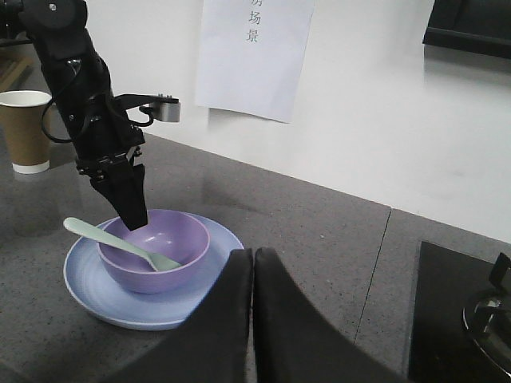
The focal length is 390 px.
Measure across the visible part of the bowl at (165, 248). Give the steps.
True size ≈ 13.0 cm
Edges: (102, 262), (209, 239)
Apparent size = √((209 - 102)² + (262 - 239)²) = 109 px
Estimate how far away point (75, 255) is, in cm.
49.6
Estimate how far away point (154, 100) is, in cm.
42.7
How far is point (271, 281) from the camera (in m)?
0.09
